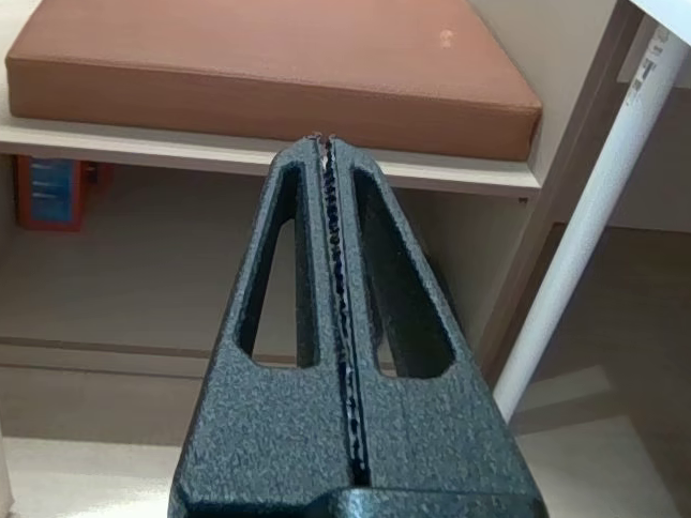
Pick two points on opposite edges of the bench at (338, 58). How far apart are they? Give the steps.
Physical span ≈ 67.1 cm
Edge pixels: (22, 30), (521, 75)
Apparent span = √((521 - 22)² + (75 - 30)²) = 501 px
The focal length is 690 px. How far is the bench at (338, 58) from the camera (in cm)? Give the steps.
Depth = focal length · physical span / apparent span = 690 · 67.1 / 501 = 92.4 cm
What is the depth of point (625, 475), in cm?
103.3
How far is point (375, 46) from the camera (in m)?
0.965
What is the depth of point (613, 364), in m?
1.204
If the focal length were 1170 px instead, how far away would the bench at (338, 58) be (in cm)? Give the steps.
Depth = focal length · physical span / apparent span = 1170 · 67.1 / 501 = 156.7 cm
